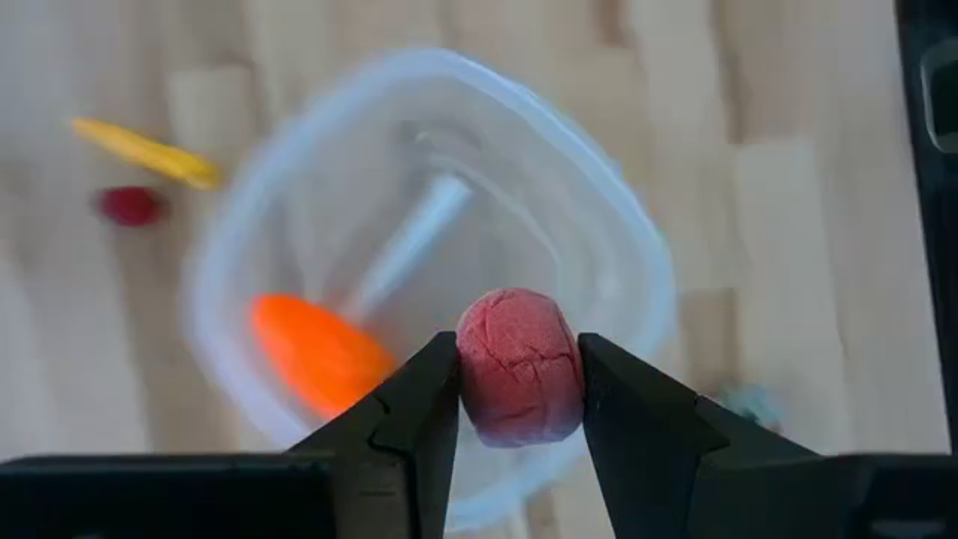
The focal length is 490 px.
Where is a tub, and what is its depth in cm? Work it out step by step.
Location: (629, 246)
Opposite edges: (189, 287), (621, 181)
Size in pixels = sqrt((621 - 189)^2 + (287 - 181)^2) = 445 px
Physical size: about 21.8 cm
Depth = focal length * physical size / size in pixels = 490 * 21.8 / 445 = 24.0 cm
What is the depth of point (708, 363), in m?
0.245
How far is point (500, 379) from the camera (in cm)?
9.3
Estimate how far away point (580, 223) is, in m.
0.239
